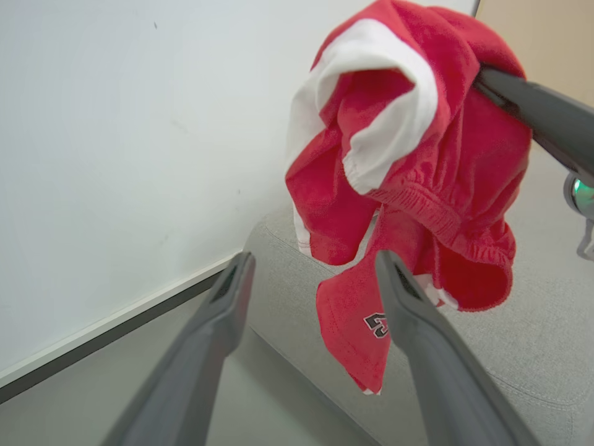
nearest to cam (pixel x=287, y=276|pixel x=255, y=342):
Pixel x=287, y=276.
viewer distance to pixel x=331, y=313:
25.8 cm.
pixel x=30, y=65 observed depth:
40.4 cm.
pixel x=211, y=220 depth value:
74.7 cm.
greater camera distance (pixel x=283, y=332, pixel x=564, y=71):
Pixel x=564, y=71.
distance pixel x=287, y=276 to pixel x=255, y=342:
30.0 cm.
